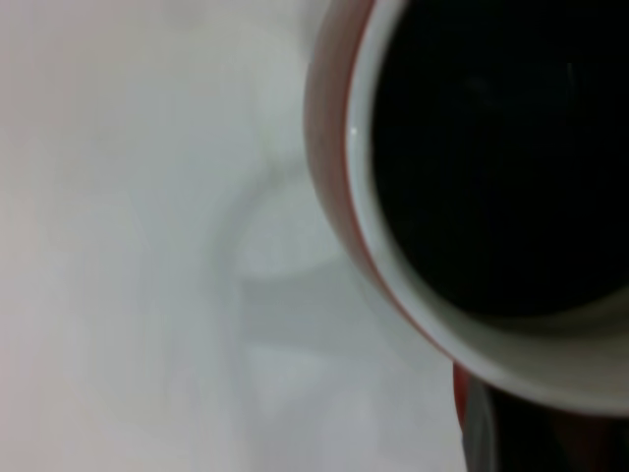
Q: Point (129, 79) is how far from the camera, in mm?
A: About 176 mm.
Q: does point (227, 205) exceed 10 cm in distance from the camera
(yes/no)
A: Yes.
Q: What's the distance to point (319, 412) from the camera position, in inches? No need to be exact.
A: It's about 8 in away.
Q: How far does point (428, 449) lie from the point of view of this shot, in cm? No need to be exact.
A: I'd say 21 cm.
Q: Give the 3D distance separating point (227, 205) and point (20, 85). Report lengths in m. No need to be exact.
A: Straight line: 0.07 m.
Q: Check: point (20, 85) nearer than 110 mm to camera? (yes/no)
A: No.
